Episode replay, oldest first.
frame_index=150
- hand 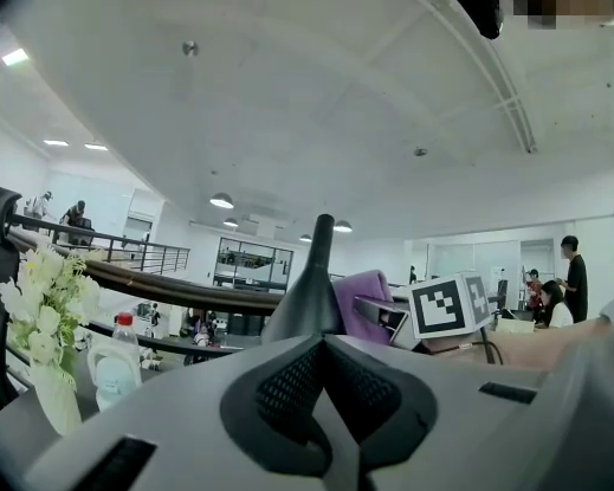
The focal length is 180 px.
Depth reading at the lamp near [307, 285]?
0.29 m
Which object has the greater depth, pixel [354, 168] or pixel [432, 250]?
Pixel [432, 250]
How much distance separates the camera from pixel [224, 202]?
3.63 m
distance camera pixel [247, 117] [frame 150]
2.66 m
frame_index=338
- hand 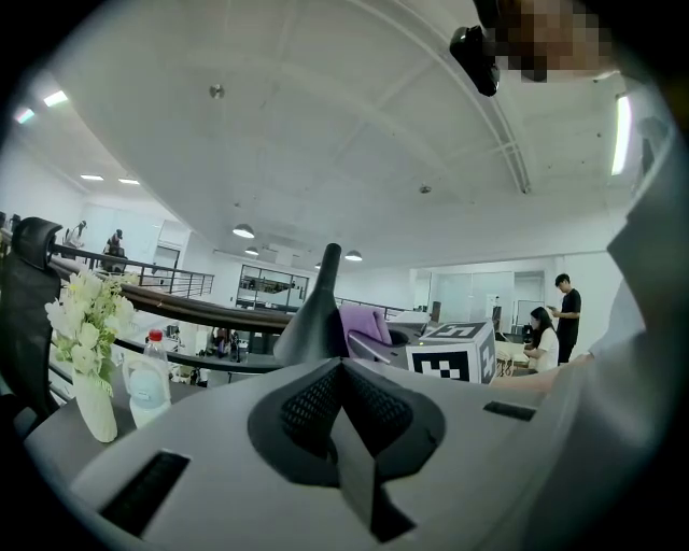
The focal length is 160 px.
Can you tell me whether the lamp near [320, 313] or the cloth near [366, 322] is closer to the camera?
The cloth
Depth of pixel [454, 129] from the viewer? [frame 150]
1.95 m
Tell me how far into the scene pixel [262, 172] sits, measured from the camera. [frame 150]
4.22 m
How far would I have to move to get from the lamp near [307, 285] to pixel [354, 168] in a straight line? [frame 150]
4.00 m
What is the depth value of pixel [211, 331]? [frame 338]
5.64 m
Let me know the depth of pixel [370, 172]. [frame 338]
2.86 m
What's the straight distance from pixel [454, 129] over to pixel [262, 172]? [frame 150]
4.14 m
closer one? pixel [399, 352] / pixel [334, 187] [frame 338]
Pixel [399, 352]
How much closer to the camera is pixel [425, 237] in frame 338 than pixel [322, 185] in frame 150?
0.77 m
